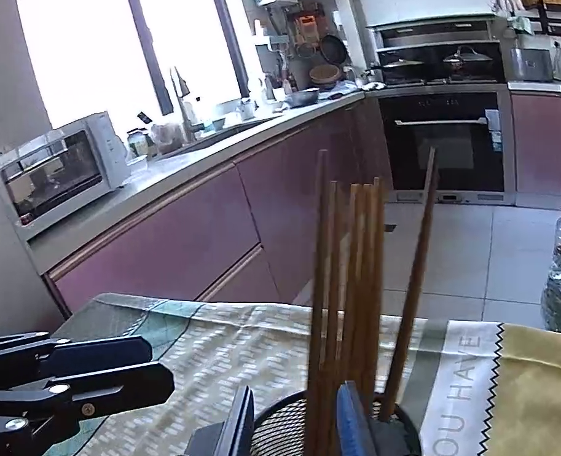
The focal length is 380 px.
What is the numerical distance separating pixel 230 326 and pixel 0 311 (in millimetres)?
479

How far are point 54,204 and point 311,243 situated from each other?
1.124 metres

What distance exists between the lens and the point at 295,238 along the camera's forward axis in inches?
63.47

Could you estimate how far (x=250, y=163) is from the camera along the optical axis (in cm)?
135.3

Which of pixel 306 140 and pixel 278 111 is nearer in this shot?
pixel 306 140

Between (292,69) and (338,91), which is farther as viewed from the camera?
(292,69)

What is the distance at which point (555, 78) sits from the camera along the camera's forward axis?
179.8cm

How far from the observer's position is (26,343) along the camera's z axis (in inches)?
6.45

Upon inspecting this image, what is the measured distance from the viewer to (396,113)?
224.6 cm

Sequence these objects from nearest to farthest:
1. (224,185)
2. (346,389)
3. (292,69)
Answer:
1. (346,389)
2. (224,185)
3. (292,69)

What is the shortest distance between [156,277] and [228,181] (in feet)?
1.383

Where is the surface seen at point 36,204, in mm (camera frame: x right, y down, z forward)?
(-667, -98, 886)

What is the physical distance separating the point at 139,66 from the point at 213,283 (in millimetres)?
1289

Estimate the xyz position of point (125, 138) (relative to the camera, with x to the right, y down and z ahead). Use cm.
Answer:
(-68.3, -42.3, 156.3)

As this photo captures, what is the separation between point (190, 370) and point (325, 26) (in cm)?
291.9

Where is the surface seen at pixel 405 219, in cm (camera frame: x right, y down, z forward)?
(77.2, -6.9, 226.2)

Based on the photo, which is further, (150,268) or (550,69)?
(550,69)

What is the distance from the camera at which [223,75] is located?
2338 mm

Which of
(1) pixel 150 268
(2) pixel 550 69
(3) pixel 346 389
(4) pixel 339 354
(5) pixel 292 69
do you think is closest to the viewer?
(3) pixel 346 389

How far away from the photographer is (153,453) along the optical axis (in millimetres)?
273

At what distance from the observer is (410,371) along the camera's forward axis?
29.0 cm

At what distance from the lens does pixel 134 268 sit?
91.5 cm

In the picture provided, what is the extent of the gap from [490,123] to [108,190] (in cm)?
204.2
